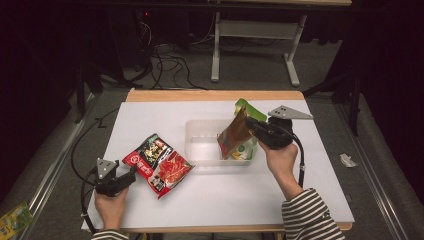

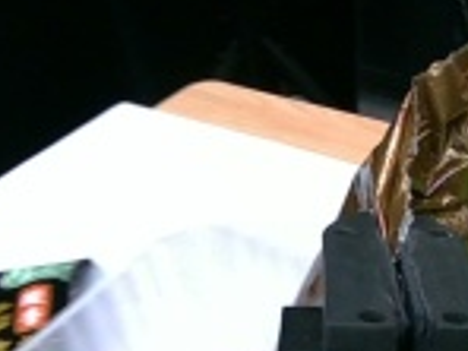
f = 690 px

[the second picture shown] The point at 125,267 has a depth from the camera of 0.31 m.
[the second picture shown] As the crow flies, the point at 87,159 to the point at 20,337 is 0.22 m.
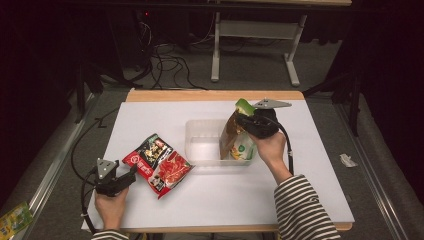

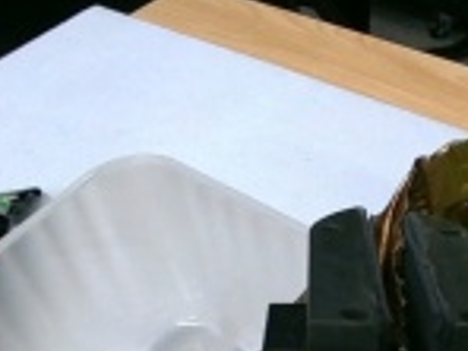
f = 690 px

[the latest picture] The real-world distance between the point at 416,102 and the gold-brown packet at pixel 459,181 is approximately 0.32 m.
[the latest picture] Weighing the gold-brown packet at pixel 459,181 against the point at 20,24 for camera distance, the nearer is the gold-brown packet at pixel 459,181.
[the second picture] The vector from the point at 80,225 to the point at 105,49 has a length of 0.97 m.
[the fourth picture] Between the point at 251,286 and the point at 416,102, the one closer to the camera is the point at 251,286.
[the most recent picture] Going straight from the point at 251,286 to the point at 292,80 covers 0.21 m.
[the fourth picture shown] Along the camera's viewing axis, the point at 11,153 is 0.45 m out.
